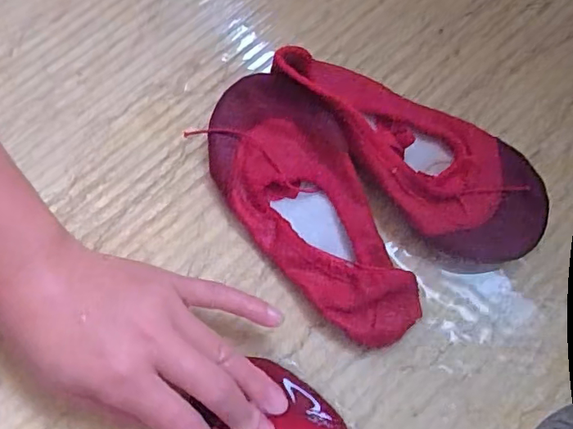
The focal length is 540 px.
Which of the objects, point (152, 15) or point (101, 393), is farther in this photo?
point (152, 15)

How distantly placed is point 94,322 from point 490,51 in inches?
11.71

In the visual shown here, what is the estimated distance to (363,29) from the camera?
364mm

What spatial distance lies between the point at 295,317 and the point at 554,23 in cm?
26.5

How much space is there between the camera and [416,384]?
30.1cm

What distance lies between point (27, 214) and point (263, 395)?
0.148 metres

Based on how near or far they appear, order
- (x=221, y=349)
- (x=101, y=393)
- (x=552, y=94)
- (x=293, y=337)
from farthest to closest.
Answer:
(x=552, y=94) > (x=293, y=337) > (x=221, y=349) > (x=101, y=393)

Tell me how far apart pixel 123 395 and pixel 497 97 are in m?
0.285

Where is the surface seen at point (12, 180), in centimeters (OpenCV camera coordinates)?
(-12.8, -1.6, 25.2)

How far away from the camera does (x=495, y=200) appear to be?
1.025 feet

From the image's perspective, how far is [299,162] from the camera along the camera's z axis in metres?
0.319

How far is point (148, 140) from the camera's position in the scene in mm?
344

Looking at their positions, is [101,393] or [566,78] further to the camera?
[566,78]

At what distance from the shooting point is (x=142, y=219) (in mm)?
328

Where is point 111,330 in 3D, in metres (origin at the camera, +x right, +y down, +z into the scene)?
(-0.082, 0.054, 0.253)

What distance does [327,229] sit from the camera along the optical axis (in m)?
0.312

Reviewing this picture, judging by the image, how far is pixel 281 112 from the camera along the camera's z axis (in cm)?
32.1

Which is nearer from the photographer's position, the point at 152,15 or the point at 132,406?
the point at 132,406

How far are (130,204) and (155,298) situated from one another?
0.274 ft

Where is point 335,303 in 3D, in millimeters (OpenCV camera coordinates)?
(27, 49, 298)

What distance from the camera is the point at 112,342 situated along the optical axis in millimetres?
248

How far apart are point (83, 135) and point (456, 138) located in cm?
23.3

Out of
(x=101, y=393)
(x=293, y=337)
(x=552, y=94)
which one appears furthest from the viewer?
(x=552, y=94)
